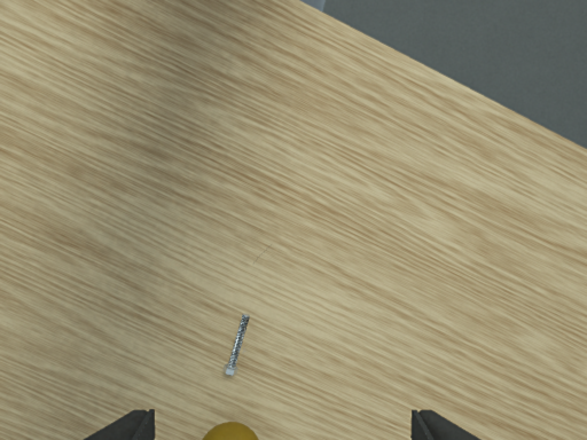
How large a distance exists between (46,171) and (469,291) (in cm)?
26.5

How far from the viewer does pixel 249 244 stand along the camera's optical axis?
10.51 inches

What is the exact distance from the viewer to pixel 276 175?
0.866ft

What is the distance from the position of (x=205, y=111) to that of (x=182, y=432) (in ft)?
0.651

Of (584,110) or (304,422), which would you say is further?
(584,110)

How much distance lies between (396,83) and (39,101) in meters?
0.209

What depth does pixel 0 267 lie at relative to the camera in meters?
0.264

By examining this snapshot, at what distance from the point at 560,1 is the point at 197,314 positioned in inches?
50.78

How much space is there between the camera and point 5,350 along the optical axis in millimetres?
268

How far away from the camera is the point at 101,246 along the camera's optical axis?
265 millimetres

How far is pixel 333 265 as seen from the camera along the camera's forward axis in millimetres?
270

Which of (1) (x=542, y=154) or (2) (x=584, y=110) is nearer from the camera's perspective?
(1) (x=542, y=154)

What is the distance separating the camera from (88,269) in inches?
10.45

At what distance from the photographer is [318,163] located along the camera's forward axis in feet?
0.866

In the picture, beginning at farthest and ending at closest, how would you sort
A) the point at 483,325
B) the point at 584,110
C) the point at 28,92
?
1. the point at 584,110
2. the point at 483,325
3. the point at 28,92

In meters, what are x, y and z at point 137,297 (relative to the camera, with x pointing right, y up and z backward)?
(-0.095, -0.047, -0.268)

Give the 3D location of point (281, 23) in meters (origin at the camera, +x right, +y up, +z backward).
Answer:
(-0.007, 0.114, -0.256)
